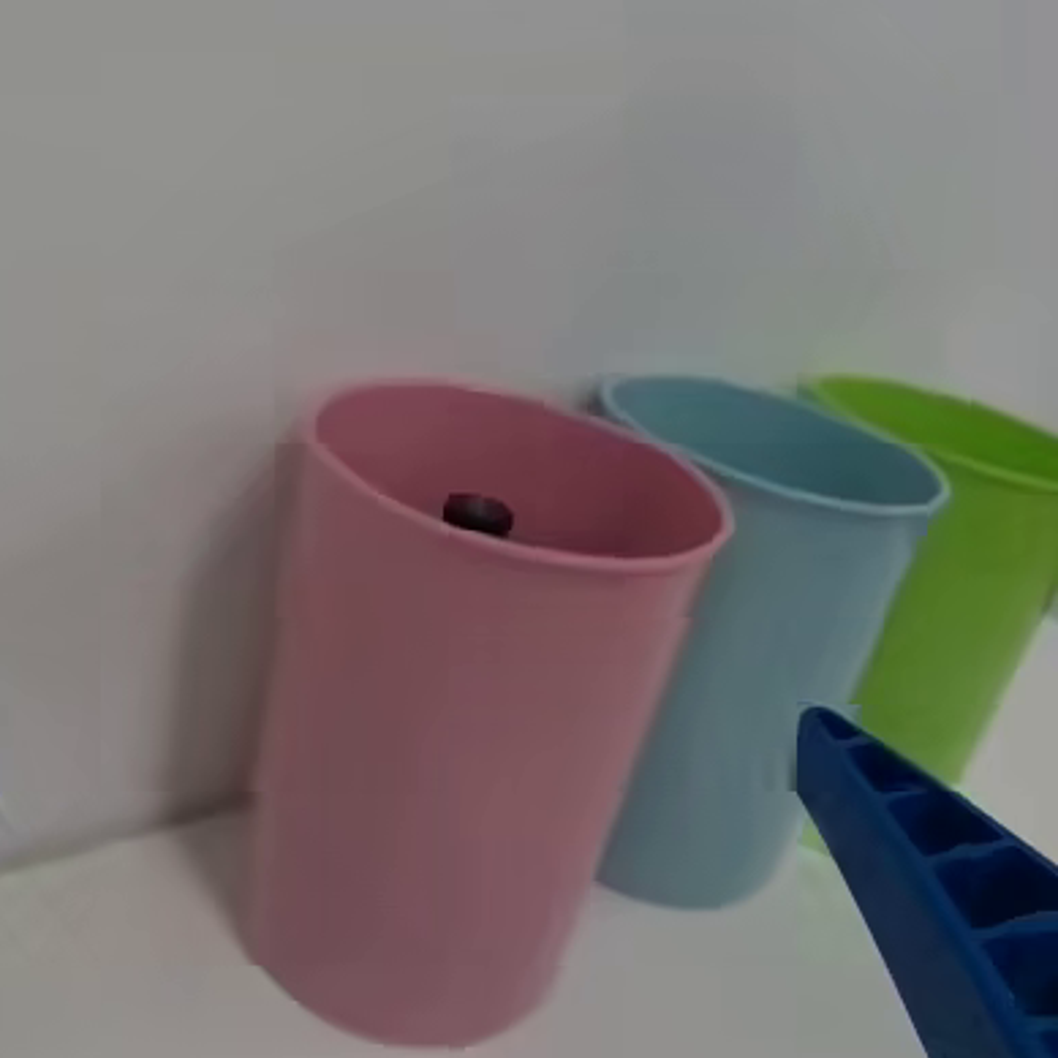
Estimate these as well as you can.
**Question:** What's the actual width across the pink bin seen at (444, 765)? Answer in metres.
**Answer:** Around 0.141 metres, I'd say.

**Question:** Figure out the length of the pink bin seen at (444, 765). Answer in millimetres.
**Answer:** About 261 millimetres, I think.

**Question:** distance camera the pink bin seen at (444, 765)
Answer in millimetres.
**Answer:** Around 364 millimetres.

